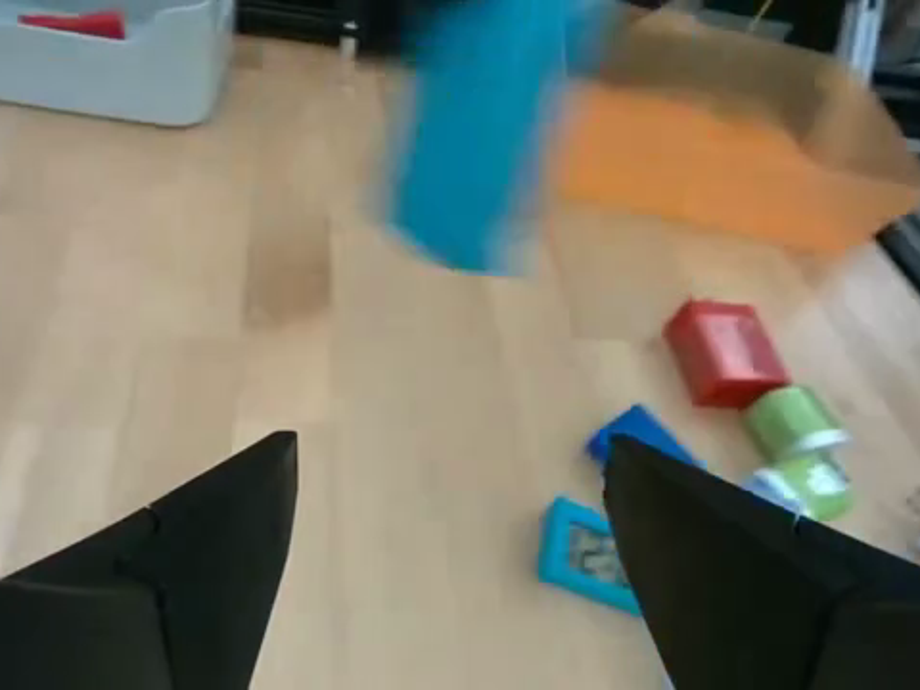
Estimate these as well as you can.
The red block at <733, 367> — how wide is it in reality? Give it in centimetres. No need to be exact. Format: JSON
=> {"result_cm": 5}
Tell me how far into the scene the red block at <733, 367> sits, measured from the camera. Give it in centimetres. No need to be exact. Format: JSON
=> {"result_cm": 32}
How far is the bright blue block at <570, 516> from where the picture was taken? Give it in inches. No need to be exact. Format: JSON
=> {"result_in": 11}
